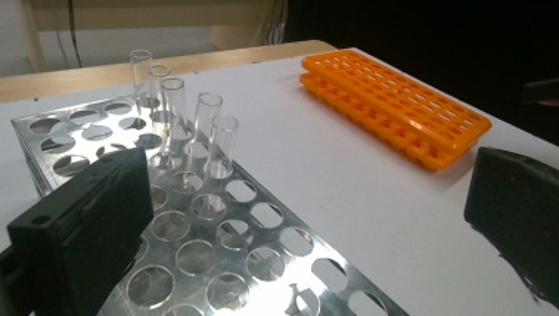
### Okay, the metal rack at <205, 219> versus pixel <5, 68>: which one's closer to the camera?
the metal rack at <205, 219>

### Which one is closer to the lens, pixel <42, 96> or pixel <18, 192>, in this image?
pixel <18, 192>

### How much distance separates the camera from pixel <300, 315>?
~14.2cm

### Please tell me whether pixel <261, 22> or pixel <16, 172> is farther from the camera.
pixel <261, 22>

